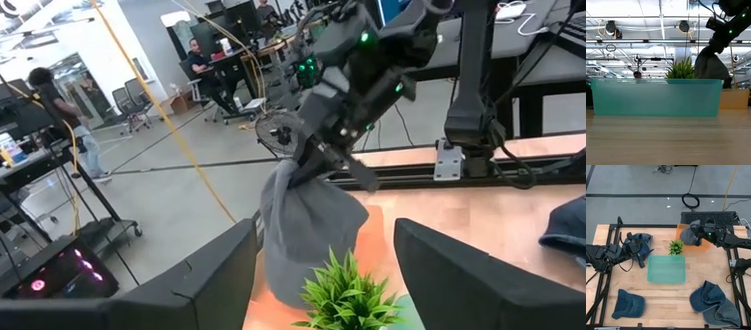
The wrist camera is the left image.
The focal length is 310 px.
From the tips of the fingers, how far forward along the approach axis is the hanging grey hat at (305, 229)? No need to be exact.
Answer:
28 centimetres
